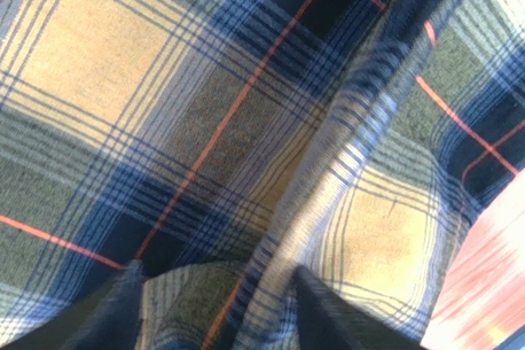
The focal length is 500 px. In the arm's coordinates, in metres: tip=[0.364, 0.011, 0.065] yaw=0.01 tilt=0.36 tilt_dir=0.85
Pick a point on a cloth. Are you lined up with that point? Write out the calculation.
Cloth: pixel (228, 107)
Spot straight below the gripper: (182, 174)
Error right in the image ~ 0.018 m
Error up in the image ~ 0.027 m
Image right, in the arm's axes = (cos(yaw), sin(yaw)) = (cos(0.01), sin(0.01)) = (1.000, 0.010)
Image up, in the arm's axes = (-sin(yaw), cos(yaw)) = (-0.010, 1.000)
Move = error right * image right + error up * image up = 0.018 * (1.000, 0.010) + 0.027 * (-0.010, 1.000) = (0.018, 0.027) m
Goal = tip + move = (0.364, 0.011) + (0.018, 0.027) = (0.382, 0.038) m
Distance to move = sqrt(0.018**2 + 0.027**2) = 0.032 m
Lined up (within 0.02 m)? 0.032 >= 0.02, so no
